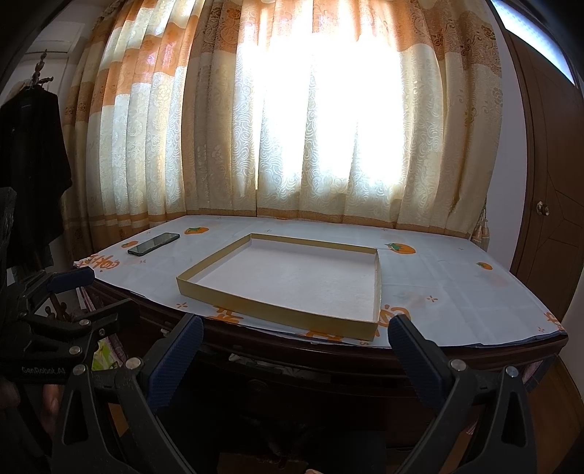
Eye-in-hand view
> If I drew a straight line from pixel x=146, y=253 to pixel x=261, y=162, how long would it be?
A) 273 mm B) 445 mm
B)
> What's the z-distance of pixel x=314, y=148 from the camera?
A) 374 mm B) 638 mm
B)
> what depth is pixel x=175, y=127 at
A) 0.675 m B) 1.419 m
A)
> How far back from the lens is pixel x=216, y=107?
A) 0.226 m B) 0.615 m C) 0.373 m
B)
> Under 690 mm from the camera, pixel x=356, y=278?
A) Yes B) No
A)
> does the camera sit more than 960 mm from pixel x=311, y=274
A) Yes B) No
B)
